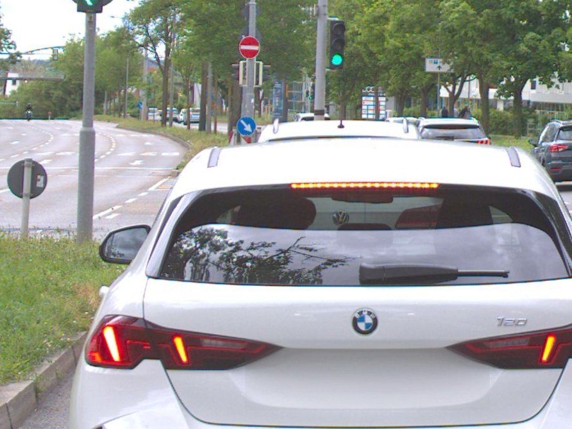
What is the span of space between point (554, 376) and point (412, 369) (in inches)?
16.0

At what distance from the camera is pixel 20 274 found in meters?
17.7

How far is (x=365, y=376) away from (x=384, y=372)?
0.09 meters

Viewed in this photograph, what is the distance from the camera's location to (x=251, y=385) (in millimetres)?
6245

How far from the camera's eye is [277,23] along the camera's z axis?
63.9 metres

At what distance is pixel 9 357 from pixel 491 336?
6471mm

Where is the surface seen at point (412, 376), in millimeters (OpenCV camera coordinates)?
(357, 454, 6219)

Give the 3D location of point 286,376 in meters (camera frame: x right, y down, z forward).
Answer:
(0.00, 0.45, 6.10)

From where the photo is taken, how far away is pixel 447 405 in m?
6.26

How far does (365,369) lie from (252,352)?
320 mm

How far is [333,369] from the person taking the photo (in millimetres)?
6206

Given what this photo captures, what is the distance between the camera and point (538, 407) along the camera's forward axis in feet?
20.4

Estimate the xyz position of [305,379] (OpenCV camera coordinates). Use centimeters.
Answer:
(6, 47, 628)

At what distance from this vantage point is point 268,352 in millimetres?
6190

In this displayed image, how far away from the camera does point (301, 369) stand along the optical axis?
6.20 m

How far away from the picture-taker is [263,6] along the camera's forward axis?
64914 mm
